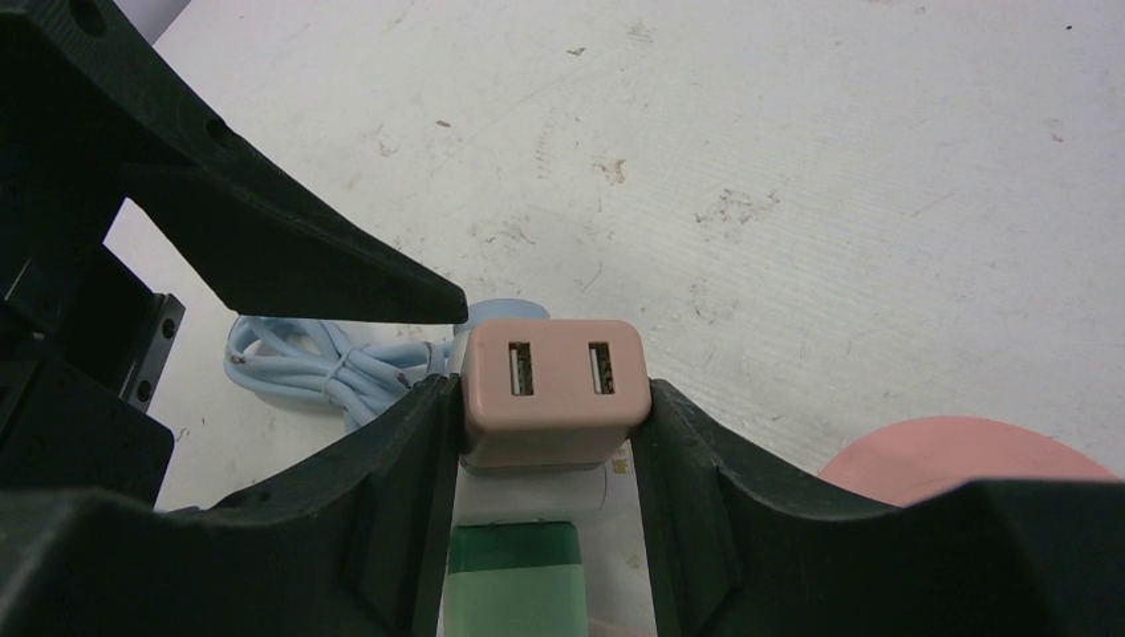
If the pink disc were shoved to the left across the picture, would it head toward the edge or the middle?
The middle.
If the pink plug were pushed straight away from the pink disc, which way would it move from the camera's view, left or right?
Left.
